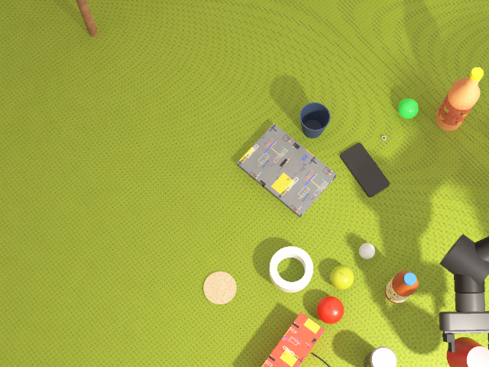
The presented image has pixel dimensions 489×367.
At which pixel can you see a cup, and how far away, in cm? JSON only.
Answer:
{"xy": [314, 119], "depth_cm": 227.2}

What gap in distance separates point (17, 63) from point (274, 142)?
0.787 meters

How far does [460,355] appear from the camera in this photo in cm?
184.9

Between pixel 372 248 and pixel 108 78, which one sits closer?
pixel 372 248

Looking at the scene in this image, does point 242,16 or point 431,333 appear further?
point 242,16

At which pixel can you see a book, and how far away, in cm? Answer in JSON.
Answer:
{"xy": [286, 170], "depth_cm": 221.2}

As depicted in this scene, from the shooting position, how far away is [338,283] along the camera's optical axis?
2.087m

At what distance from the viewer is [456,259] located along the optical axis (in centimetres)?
185.6

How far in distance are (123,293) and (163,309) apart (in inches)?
4.53

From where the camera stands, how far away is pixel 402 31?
2360 millimetres

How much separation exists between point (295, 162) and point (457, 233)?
1.576 feet

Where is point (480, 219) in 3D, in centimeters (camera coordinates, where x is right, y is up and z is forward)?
(64.4, -9.9, 218.8)

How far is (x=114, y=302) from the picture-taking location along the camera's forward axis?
2.123 m

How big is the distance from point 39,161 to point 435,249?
111.9 cm

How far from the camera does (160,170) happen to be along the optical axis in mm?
2232

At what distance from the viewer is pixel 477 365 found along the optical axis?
1.821m

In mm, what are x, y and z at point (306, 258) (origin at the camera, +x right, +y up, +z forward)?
(162, -198, 2108)

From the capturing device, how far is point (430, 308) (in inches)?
83.31

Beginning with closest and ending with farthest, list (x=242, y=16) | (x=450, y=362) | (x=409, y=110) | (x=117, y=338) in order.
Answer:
(x=450, y=362) < (x=117, y=338) < (x=409, y=110) < (x=242, y=16)
